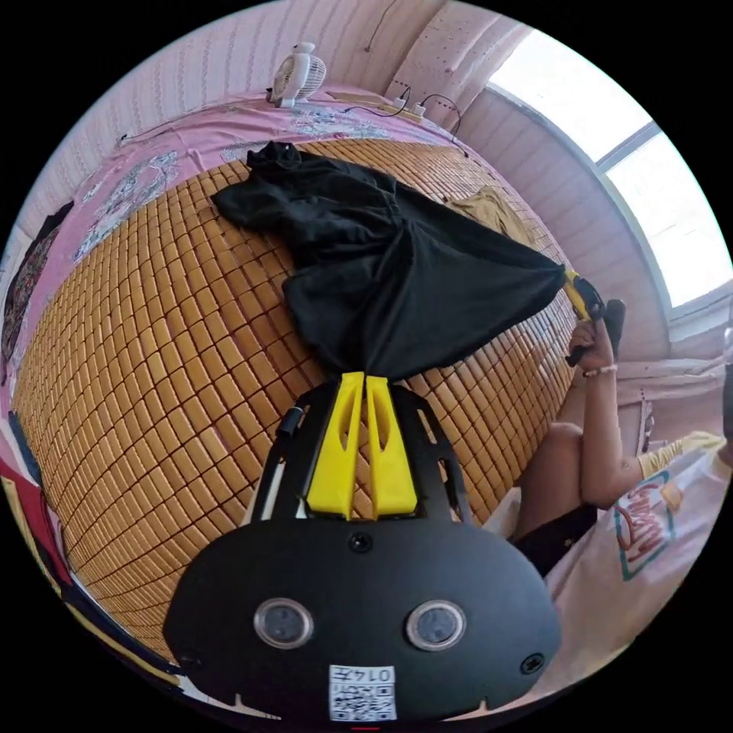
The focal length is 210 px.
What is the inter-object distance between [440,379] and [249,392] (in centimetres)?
25.4

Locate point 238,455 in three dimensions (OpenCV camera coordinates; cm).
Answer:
(-15.0, 9.4, 21.2)

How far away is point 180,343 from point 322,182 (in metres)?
0.343

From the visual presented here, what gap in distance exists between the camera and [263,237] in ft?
0.867

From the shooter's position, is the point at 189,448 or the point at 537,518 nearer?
the point at 189,448

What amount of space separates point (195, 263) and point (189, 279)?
0.089 ft

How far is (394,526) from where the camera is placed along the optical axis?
0.049 m

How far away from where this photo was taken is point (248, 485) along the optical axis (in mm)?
207

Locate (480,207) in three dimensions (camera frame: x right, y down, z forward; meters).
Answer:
(0.291, -0.431, 0.410)

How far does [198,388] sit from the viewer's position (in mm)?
212

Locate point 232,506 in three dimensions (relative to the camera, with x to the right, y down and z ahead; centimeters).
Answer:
(-16.1, 15.7, 19.5)

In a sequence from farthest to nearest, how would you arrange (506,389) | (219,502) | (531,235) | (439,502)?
(531,235) > (506,389) > (219,502) > (439,502)

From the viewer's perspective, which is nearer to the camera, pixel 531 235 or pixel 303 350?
pixel 303 350

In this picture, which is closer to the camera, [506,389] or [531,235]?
[506,389]

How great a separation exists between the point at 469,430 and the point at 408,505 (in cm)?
27.9

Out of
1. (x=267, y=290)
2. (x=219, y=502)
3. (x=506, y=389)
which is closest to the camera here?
(x=219, y=502)

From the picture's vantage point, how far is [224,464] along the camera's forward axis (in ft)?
0.670

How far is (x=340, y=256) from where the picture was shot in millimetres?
263

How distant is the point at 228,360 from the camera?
22.9 cm

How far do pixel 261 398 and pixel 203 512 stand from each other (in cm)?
16.7

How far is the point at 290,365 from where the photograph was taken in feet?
0.817

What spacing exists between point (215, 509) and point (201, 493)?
26 mm

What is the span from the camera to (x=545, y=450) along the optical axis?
13.82 inches
